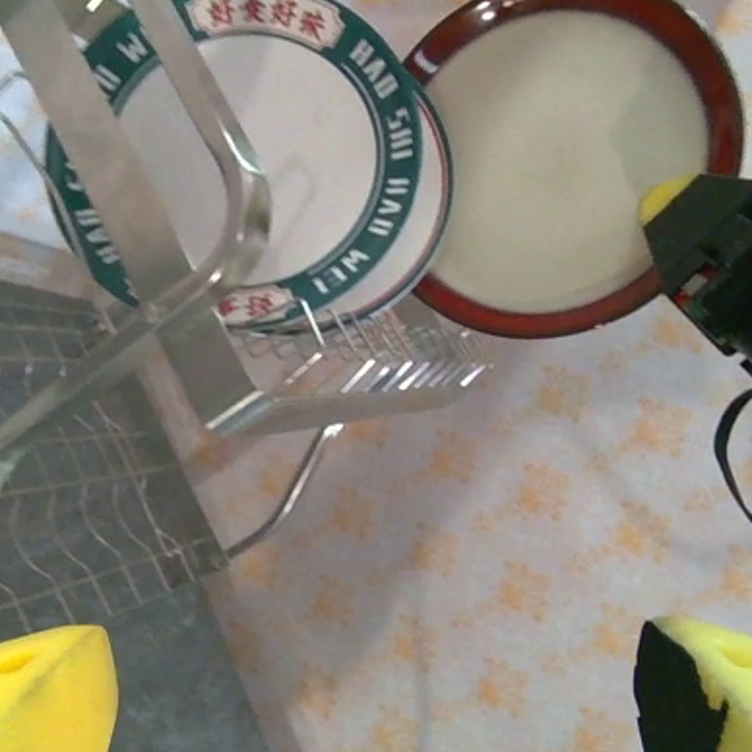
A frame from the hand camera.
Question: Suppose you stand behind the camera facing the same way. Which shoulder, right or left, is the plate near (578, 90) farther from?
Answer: left

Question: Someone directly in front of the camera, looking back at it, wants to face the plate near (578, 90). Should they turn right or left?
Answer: left

